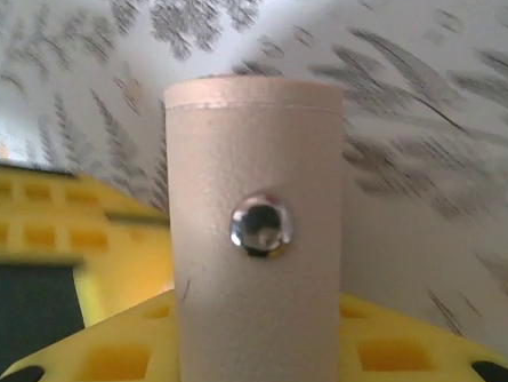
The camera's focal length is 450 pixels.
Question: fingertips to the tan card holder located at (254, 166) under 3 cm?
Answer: No.

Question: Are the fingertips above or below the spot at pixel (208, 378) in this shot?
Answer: Above.

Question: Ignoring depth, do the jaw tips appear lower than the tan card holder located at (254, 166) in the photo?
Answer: Yes.

